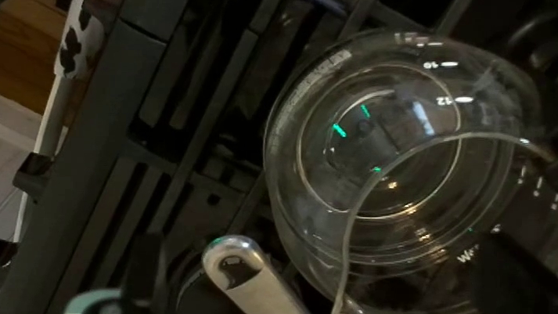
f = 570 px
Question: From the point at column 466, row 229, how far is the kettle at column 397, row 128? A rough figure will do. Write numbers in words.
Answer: Thirteen centimetres.

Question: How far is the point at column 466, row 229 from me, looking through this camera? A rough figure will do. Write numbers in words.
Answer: Thirty-seven centimetres.

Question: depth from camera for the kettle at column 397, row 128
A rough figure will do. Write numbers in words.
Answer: Twenty-eight centimetres.

